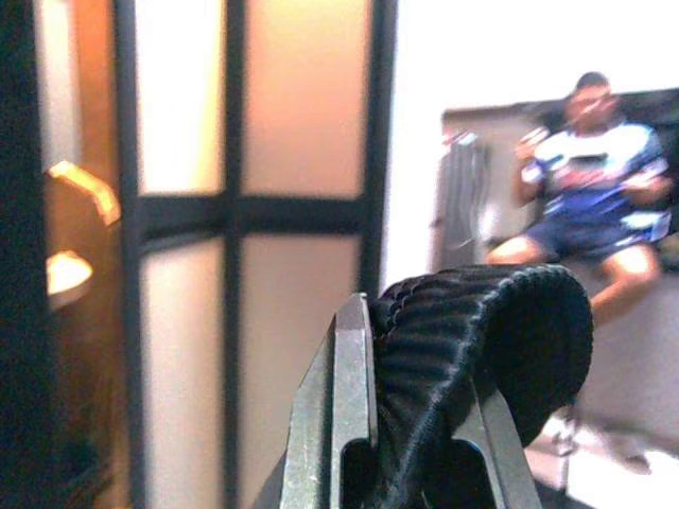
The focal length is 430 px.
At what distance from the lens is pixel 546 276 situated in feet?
0.285

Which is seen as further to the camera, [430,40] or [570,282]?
[430,40]

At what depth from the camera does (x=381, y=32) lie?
32.06 inches

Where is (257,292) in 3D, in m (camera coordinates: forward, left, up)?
(0.890, 0.171, -0.088)

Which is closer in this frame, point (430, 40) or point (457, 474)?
point (457, 474)

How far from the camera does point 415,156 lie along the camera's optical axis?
3.359 ft

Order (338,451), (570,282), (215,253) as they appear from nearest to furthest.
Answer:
1. (338,451)
2. (570,282)
3. (215,253)

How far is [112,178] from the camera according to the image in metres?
0.563

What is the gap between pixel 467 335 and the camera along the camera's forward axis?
7.5 centimetres

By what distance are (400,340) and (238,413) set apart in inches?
36.04

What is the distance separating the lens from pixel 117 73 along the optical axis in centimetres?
54.2

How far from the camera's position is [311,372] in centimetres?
8.2

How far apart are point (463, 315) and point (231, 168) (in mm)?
809

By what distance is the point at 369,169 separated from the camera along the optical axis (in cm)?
93.7

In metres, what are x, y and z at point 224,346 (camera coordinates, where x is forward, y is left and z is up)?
(0.882, 0.237, -0.199)

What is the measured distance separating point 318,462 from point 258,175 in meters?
0.829

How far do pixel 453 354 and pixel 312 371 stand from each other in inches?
1.06
